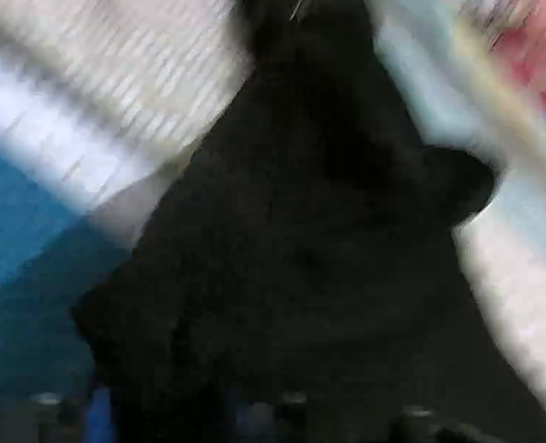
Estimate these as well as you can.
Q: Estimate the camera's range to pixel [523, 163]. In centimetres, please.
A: 66.0 cm.
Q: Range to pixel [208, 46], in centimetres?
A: 34.6 cm.
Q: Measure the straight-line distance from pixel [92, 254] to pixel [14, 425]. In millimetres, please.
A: 154 mm.
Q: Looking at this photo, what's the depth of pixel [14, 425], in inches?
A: 3.1 in.
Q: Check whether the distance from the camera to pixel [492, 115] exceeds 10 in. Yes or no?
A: Yes.
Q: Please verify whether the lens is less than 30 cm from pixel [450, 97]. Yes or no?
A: No.
